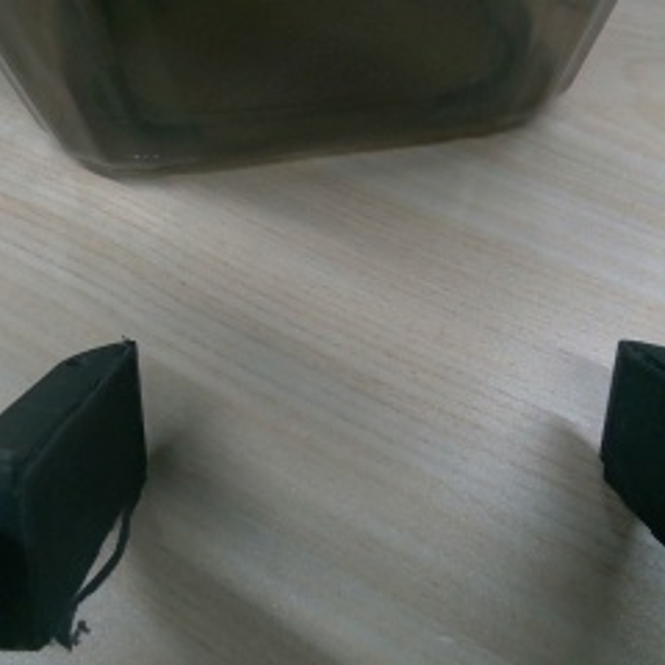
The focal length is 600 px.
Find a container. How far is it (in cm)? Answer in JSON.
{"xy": [167, 84], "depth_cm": 11.2}
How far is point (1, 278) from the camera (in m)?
0.123
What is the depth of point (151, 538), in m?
0.098
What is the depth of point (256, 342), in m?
0.115
